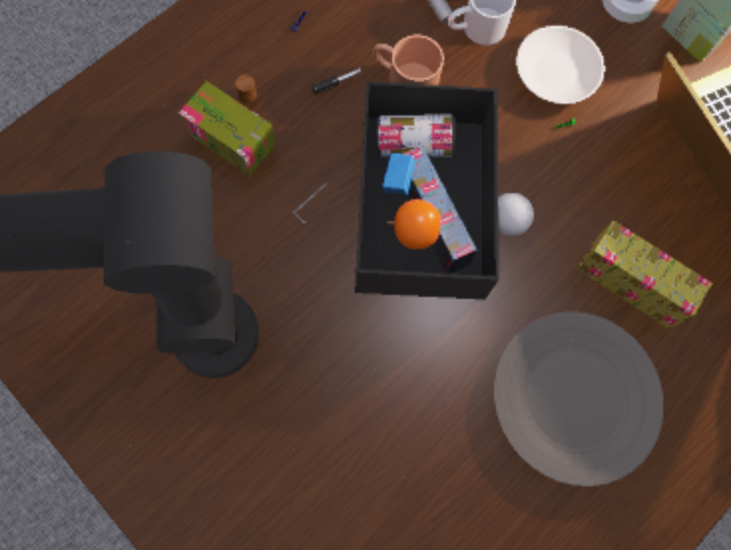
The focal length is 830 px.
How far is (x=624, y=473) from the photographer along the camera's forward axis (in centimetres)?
119.7

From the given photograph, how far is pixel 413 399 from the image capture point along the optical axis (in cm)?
124.0

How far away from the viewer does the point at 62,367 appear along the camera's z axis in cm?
123.8

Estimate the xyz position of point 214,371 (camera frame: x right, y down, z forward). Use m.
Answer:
(-0.216, 0.136, 1.207)

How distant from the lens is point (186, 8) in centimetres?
140.0

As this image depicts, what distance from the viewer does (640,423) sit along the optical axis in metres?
1.226

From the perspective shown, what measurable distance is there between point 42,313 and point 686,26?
113.4cm

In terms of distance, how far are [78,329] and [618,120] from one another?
0.920 m

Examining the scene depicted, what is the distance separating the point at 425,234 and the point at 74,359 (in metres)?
0.546

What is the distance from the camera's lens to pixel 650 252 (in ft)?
3.951

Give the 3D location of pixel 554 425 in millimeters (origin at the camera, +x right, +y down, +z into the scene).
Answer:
(275, 217, 1231)

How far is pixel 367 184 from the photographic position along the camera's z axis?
1322 mm

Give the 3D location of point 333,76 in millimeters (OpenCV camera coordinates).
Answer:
(-53, -329, 1357)

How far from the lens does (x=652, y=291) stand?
1.201 m

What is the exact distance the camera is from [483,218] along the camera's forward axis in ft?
4.279
